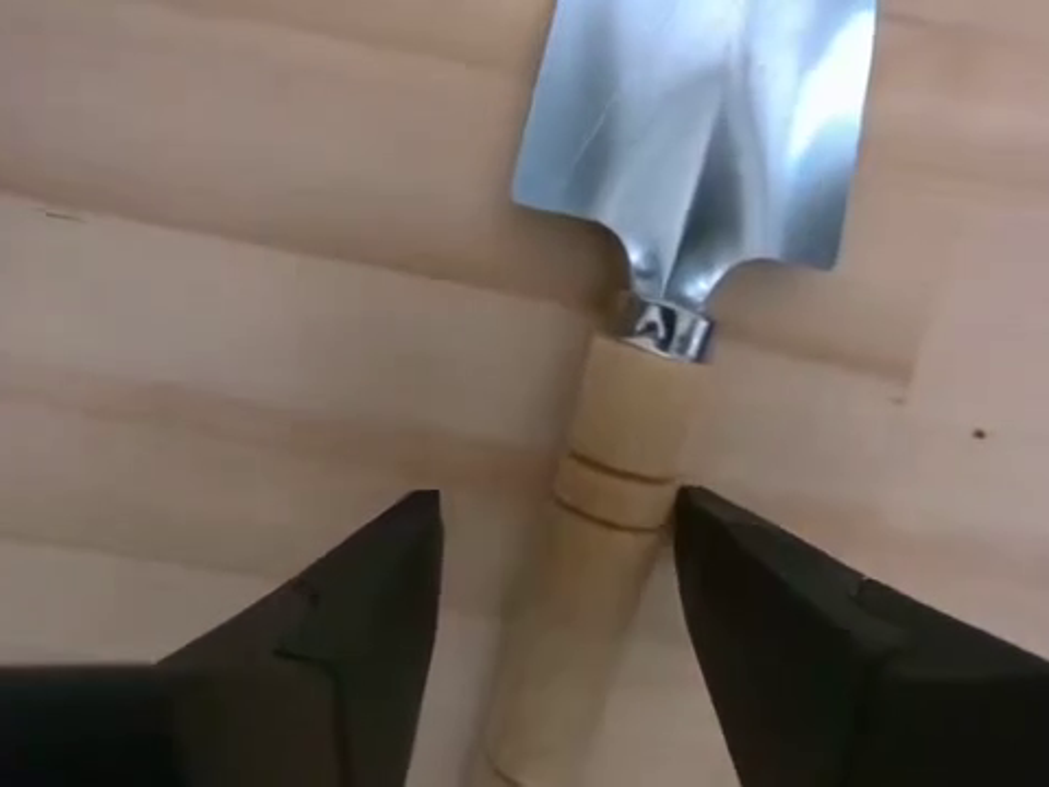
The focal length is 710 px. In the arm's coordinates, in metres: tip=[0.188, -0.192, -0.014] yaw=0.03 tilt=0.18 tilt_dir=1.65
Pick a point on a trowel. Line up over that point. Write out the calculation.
Trowel: pixel (691, 130)
Going straight down, the gripper lands at: (562, 518)
Offset right in the image ≈ 0.017 m
Offset up in the image ≈ 0.057 m
Image right, in the arm's axes = (cos(yaw), sin(yaw)) = (cos(0.03), sin(0.03)) = (1.000, 0.030)
Image up, in the arm's axes = (-sin(yaw), cos(yaw)) = (-0.030, 1.000)
Move = offset right · image right + offset up · image up = 0.017 · (1.000, 0.030) + 0.057 · (-0.030, 1.000) = (0.015, 0.058) m
New position = tip + move = (0.188, -0.192) + (0.015, 0.058) = (0.203, -0.134) m
Length of the move = √(0.015² + 0.058²) = 0.060 m
Lined up before moving (within 0.02 m)? 0.060 ≥ 0.02, so no
